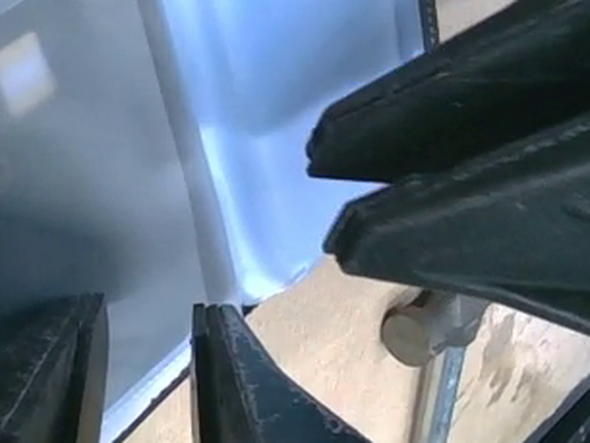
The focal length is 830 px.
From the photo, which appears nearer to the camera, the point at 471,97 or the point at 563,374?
the point at 471,97

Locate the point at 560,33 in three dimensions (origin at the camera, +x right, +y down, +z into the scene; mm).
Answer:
(44, -32, 145)

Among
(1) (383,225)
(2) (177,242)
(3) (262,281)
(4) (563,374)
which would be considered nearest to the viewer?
(1) (383,225)

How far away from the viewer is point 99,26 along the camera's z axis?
0.13 meters

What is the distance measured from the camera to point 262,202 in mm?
174

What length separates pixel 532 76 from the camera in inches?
5.96

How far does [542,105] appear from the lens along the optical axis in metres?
0.16

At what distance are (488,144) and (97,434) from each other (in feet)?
0.30

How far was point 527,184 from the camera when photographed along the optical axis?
0.428 feet

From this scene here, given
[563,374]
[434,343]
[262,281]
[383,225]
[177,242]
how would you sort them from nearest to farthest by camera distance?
1. [383,225]
2. [177,242]
3. [262,281]
4. [434,343]
5. [563,374]

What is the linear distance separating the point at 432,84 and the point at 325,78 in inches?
1.36

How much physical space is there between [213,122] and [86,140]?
28 mm

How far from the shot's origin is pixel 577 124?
0.13 meters

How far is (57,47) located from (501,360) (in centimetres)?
27.3

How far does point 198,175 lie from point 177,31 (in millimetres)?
29

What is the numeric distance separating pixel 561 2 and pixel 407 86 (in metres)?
0.03

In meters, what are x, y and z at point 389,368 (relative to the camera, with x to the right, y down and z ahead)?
(0.029, 0.046, 0.273)

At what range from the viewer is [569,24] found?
144 millimetres

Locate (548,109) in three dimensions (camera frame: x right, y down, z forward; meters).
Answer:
(0.046, -0.021, 0.159)

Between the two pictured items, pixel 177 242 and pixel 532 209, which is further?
pixel 177 242

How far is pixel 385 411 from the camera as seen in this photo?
28.2 centimetres

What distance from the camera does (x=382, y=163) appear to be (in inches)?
6.37

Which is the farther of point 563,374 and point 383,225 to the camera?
point 563,374
